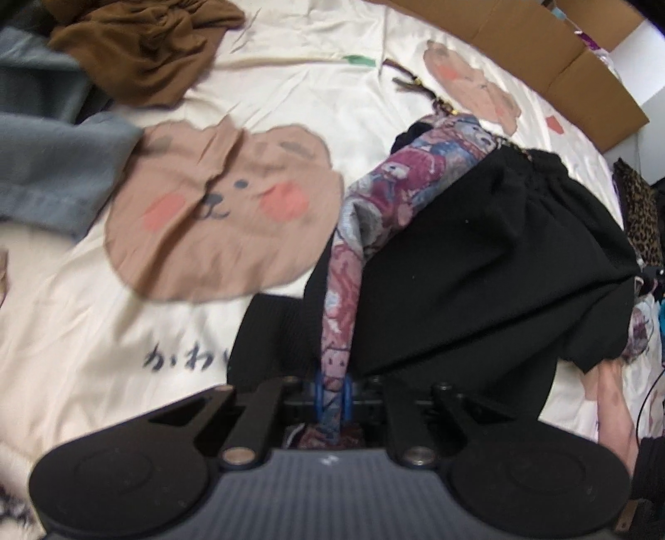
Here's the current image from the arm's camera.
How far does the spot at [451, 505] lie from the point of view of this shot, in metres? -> 0.044
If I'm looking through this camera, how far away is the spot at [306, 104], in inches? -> 10.8
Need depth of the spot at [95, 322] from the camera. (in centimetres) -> 15.9
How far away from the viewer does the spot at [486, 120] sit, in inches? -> 14.3
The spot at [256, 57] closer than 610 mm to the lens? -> yes
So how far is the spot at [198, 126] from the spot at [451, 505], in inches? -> 11.7
